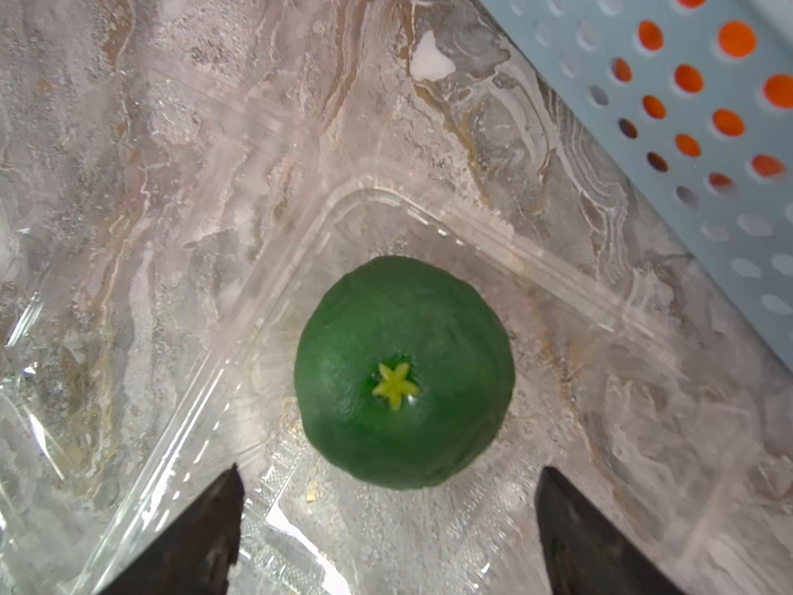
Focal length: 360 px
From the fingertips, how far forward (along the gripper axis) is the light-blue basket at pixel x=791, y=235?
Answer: 0.033 meters
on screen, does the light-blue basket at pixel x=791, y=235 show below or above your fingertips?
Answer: above
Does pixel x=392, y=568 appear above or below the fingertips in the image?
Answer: below
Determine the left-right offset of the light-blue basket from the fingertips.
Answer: right 0.112 meters
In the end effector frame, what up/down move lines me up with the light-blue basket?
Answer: up 0.055 meters
